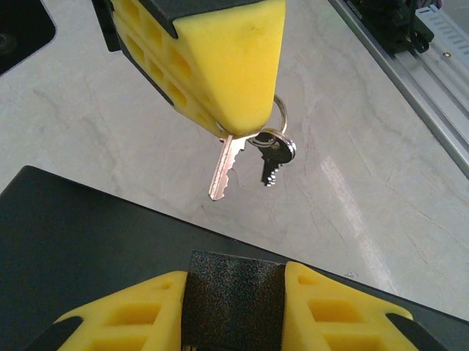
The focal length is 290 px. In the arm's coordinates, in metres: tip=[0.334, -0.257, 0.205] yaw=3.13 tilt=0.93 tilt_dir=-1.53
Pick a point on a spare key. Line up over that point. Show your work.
Spare key: at (275, 156)
Going straight down, the gripper lands at: (232, 285)
Gap right in the image ≈ 0.016 m
Gap up in the image ≈ 0.046 m
Image right, in the arm's axes = (cos(yaw), sin(yaw)) = (cos(3.13), sin(3.13)) = (-1.000, 0.012)
Image up, in the arm's axes = (-sin(yaw), cos(yaw)) = (-0.012, -1.000)
Move = gap right × image right + gap up × image up = 0.016 × (-1.000, 0.012) + 0.046 × (-0.012, -1.000) = (-0.017, -0.046) m
New position = tip + move = (0.334, -0.257) + (-0.017, -0.046) = (0.317, -0.303) m
Length of the move = √((-0.017)² + (-0.046)²) = 0.049 m
Lined up to begin with (within 0.02 m)? 0.049 ≥ 0.02, so no
